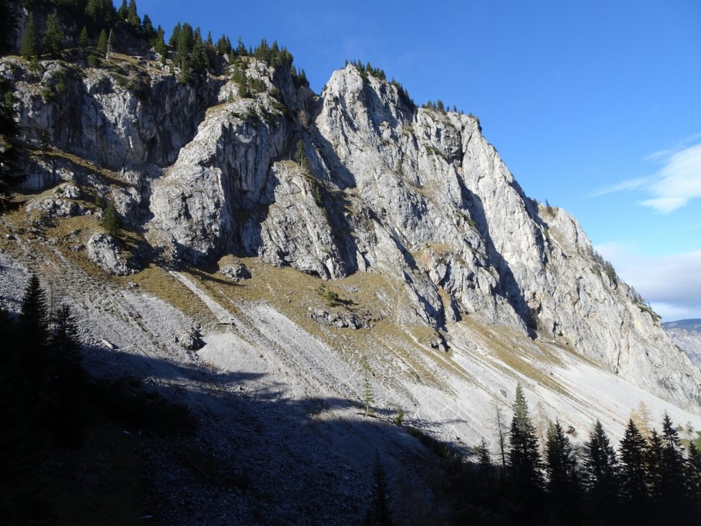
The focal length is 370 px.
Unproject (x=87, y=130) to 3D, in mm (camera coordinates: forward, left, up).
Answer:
(66750, 47468, 23888)

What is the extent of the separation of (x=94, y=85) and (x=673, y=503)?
101 m

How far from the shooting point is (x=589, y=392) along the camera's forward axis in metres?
75.0

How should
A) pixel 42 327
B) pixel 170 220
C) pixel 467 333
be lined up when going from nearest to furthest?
pixel 42 327, pixel 170 220, pixel 467 333

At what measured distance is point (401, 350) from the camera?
203 feet

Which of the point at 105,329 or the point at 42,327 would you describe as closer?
the point at 42,327

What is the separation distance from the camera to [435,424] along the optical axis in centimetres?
4578

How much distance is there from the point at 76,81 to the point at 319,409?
73.2 m

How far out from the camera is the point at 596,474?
36938mm

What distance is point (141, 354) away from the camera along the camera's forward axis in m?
37.2

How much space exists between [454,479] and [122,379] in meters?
30.3

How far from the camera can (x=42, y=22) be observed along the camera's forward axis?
75062mm

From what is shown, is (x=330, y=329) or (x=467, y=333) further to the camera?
(x=467, y=333)

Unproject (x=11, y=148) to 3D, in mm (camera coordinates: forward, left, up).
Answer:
(13398, 12279, 4151)

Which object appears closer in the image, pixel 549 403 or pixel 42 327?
pixel 42 327

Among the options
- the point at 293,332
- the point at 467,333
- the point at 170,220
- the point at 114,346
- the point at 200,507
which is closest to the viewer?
the point at 200,507

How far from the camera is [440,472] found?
3588 centimetres

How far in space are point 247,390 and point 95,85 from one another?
67240 millimetres

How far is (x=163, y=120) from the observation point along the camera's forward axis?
7831 centimetres

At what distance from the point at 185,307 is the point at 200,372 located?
1290 centimetres

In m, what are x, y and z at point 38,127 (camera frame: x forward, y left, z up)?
(60.97, 51.36, 22.38)

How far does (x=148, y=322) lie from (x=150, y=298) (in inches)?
233

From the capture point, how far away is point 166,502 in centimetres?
1912
